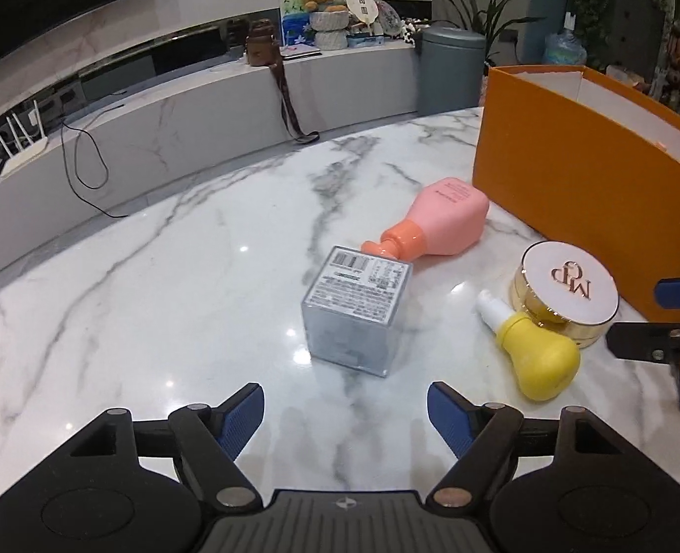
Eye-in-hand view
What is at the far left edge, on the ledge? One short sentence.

It is a white router with upright antennas.

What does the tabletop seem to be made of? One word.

Marble

What's nearer the camera in this picture, the marble desk at (156, 288) or pixel (395, 69)?

The marble desk at (156, 288).

need distance the marble desk at (156, 288) to pixel (178, 77)

Roughly 1252 mm.

Let me know how far beyond pixel (449, 129) pixel (178, 77) sits along the viewing direction.

Roughly 730 mm.

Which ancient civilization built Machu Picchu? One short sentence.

The Inca built Machu Picchu.

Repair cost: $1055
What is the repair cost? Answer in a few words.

$1055

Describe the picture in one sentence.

A black robotic gripper reaches over a shiny white table holding a clear box, a pink bottle, a yellow bulb-shaped item and a round gold-rimmed case, with an orange box at the right.

How far is pixel (138, 182) from where the picture was taken?

Roughly 1085 mm.

